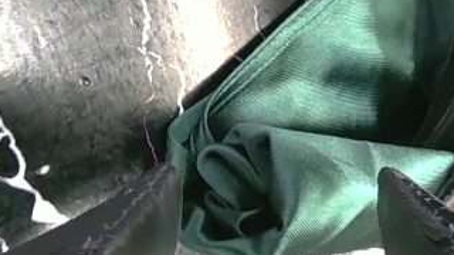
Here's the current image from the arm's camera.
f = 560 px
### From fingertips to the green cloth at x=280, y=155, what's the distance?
2.2 cm.

